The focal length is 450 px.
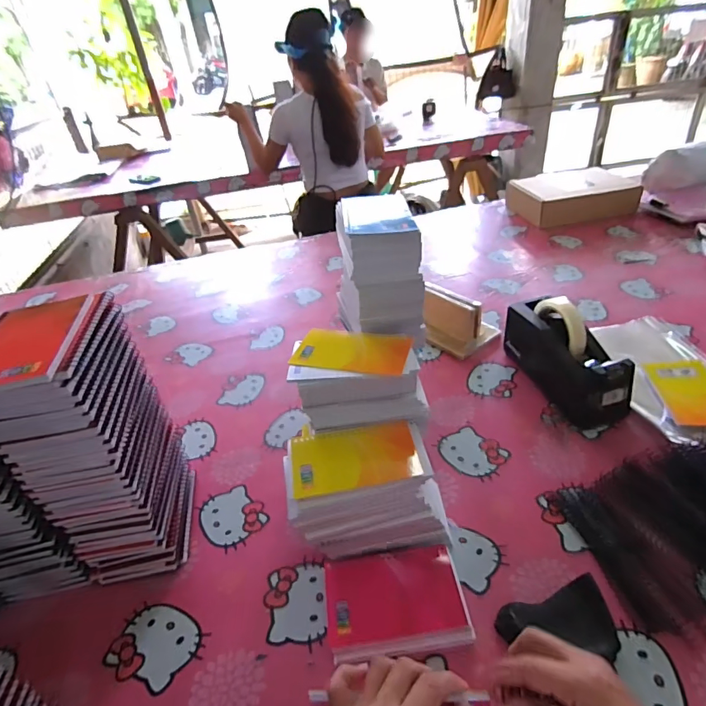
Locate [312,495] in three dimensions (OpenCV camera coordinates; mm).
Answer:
(-40, 139, 437)

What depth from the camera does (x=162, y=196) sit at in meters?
1.964

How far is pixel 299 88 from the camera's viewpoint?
1.630 metres

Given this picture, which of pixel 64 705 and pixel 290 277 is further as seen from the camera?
pixel 290 277

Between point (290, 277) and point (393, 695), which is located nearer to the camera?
point (393, 695)

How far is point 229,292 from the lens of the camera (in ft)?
3.383

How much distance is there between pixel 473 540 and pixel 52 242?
2.638m

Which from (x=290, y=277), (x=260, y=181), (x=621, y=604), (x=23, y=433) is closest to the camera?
(x=23, y=433)

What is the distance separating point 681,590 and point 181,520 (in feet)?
1.746

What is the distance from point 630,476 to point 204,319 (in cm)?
81.3

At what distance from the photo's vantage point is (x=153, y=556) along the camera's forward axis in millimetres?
487

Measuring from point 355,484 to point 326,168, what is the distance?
1597 millimetres

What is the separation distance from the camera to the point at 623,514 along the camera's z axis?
501 mm

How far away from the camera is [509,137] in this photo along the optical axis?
2.105m

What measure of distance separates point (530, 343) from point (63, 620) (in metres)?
0.682

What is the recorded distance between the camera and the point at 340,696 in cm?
32.0

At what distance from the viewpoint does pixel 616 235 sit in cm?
108.5

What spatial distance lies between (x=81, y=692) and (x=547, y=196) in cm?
125.8

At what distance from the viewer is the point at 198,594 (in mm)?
480

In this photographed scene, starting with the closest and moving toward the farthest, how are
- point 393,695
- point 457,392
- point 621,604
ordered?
point 393,695 < point 621,604 < point 457,392

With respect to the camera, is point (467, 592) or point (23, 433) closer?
point (23, 433)

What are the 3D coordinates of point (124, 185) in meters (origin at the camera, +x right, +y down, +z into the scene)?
(-1.115, -0.819, 2.175)

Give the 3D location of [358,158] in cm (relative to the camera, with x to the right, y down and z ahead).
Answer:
(2.2, -78.7, 180.9)
